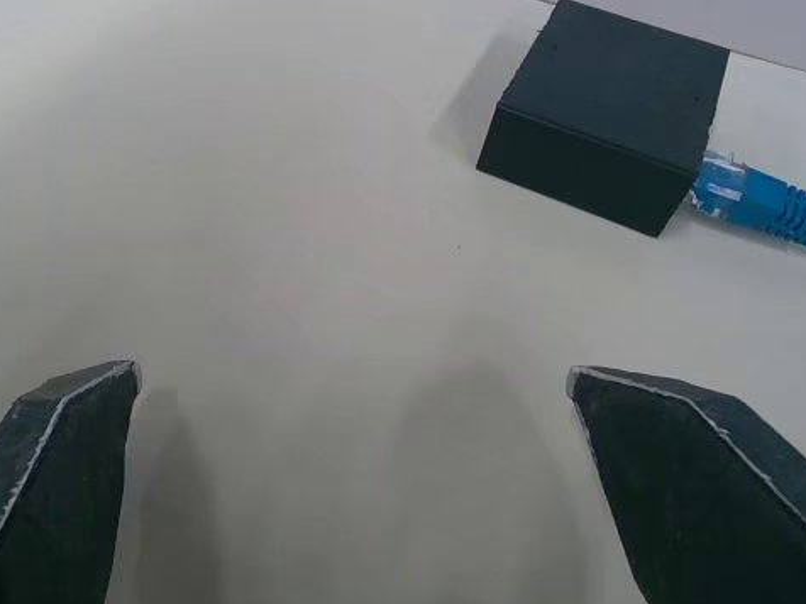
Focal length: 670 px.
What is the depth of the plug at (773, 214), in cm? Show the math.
Physical size ≈ 1.2 cm
Opposite edges: (765, 233), (788, 182)
Size in pixels = √((788 − 765)² + (233 − 182)²) = 56 px
Depth = focal length × physical size / size in pixels = 670 × 1.2 / 56 = 14.4 cm
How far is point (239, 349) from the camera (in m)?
0.118
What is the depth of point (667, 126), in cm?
14.3
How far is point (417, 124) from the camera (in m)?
0.164
